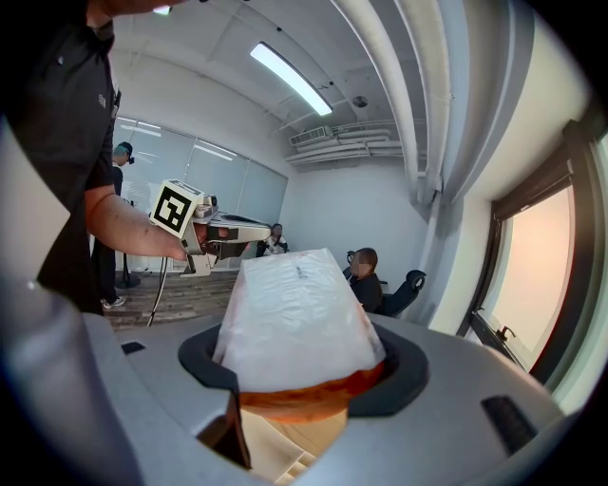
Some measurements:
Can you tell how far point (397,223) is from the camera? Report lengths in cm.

204.1 cm.

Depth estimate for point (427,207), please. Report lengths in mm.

1739 mm.

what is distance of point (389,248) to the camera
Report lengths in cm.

211.0 cm.

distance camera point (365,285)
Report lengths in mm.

1112 mm.

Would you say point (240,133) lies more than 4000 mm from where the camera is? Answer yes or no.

No.

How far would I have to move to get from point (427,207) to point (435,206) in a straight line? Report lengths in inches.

21.1 in.

